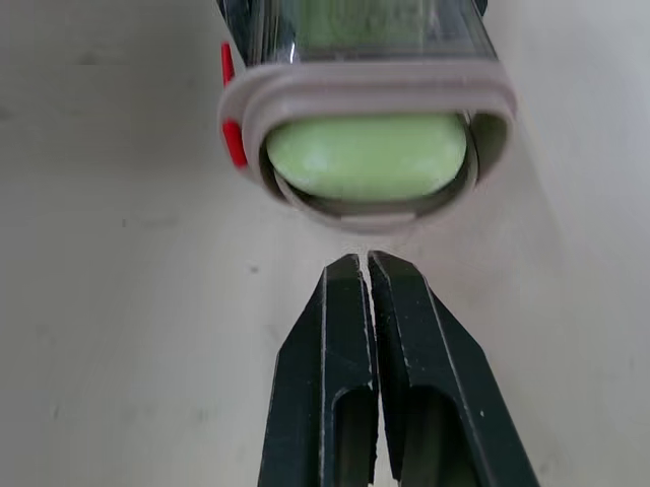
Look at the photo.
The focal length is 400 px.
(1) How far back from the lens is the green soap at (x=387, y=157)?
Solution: Roughly 3.1 in
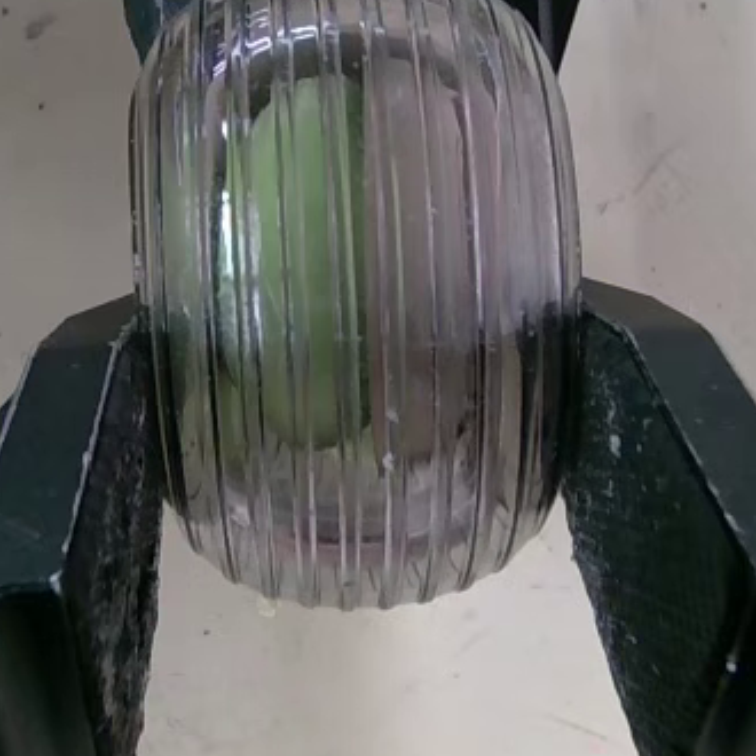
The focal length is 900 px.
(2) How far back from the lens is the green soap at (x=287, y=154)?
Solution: Roughly 3.2 in
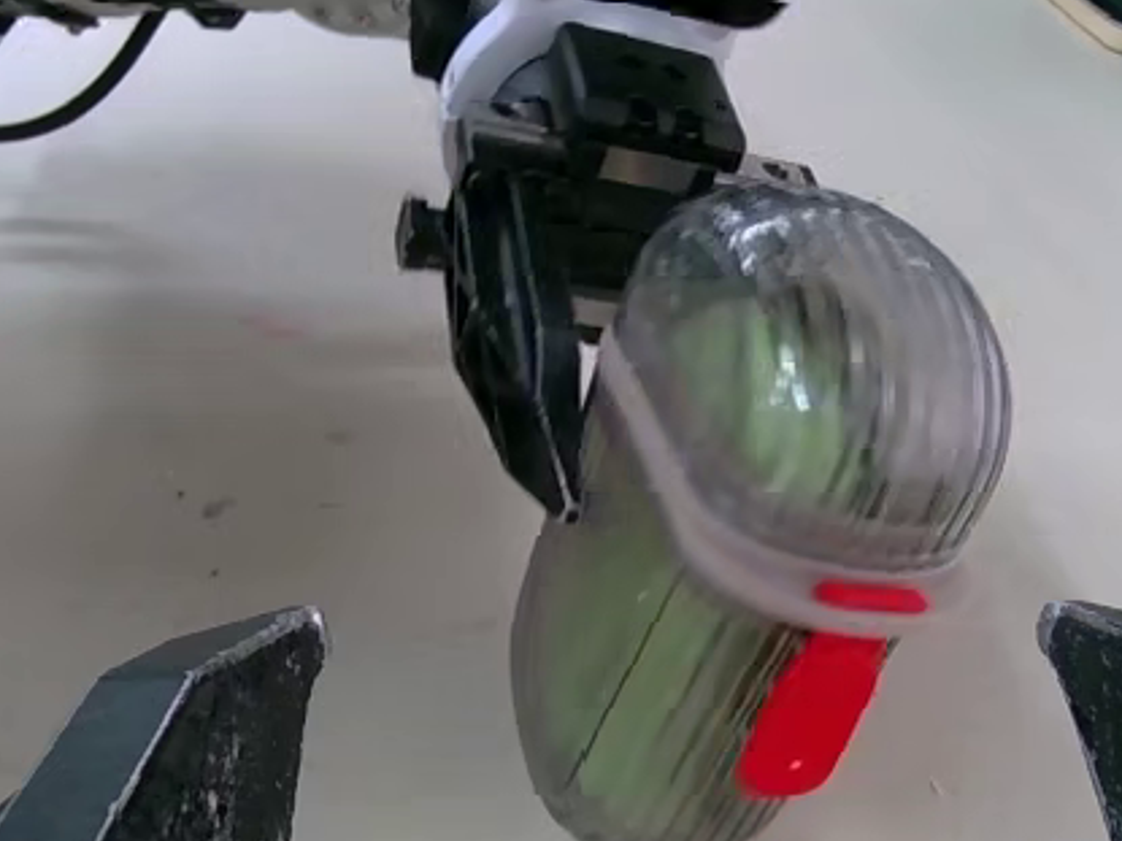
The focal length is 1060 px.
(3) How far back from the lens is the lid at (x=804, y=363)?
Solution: Roughly 5.1 in
